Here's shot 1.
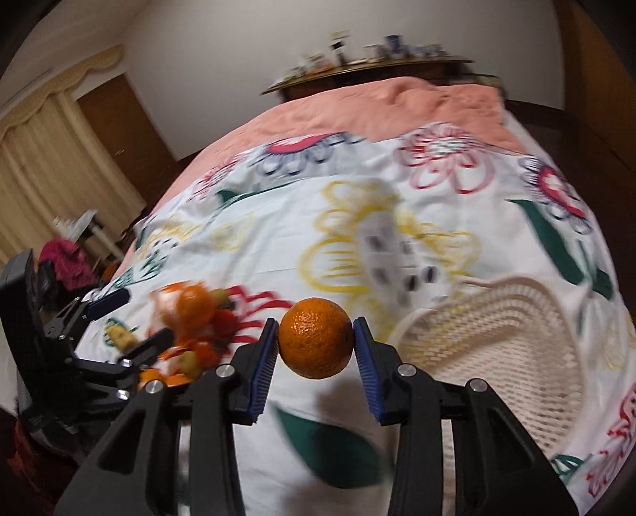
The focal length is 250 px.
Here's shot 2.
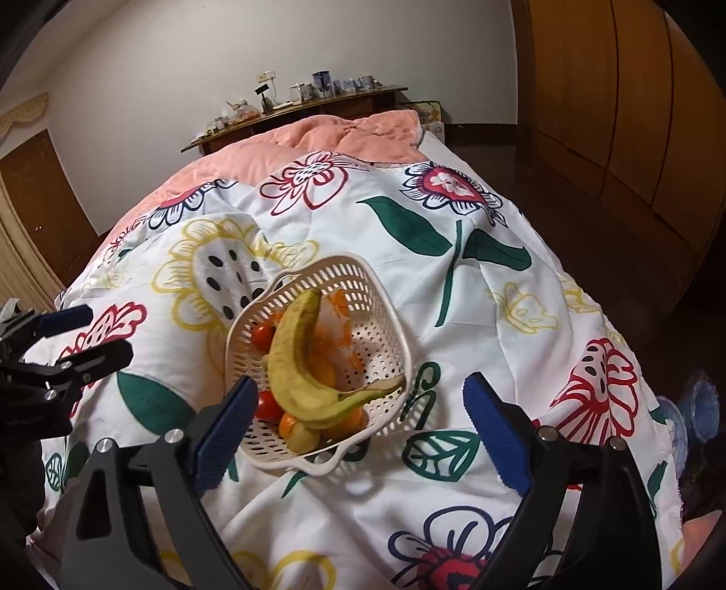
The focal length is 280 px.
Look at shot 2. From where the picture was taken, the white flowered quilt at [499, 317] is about 252mm away.
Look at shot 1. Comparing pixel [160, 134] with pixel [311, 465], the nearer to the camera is pixel [311, 465].
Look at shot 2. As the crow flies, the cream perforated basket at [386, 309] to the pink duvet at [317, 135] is 896mm.
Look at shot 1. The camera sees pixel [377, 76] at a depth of 1653mm.
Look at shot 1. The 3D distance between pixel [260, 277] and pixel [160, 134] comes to 4116mm.
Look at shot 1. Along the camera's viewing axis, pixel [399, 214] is 320mm out.
